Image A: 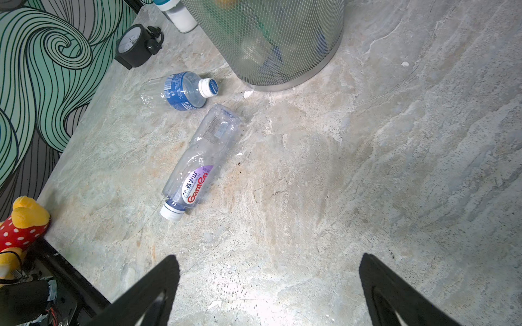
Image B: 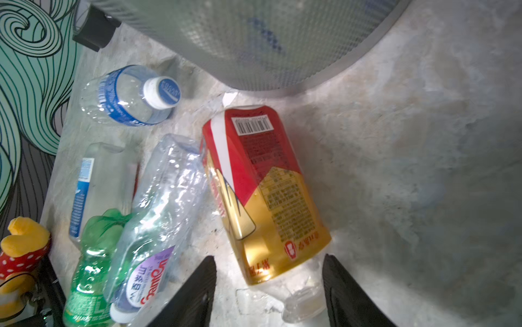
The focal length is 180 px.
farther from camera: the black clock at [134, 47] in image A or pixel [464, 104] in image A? the black clock at [134, 47] in image A
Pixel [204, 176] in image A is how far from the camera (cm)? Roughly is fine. approx. 28 cm
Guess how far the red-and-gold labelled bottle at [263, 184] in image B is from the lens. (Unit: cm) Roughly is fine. approx. 9 cm
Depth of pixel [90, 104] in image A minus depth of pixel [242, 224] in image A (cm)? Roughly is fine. approx. 29 cm
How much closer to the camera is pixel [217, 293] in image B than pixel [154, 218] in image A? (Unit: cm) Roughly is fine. 16 cm
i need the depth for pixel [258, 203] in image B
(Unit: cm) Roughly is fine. approx. 9 cm
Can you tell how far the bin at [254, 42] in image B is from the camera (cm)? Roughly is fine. approx. 10 cm
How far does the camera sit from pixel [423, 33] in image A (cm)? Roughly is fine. approx. 26 cm
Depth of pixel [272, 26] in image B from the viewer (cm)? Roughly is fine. approx. 9 cm
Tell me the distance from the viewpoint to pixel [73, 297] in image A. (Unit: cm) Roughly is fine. approx. 33 cm
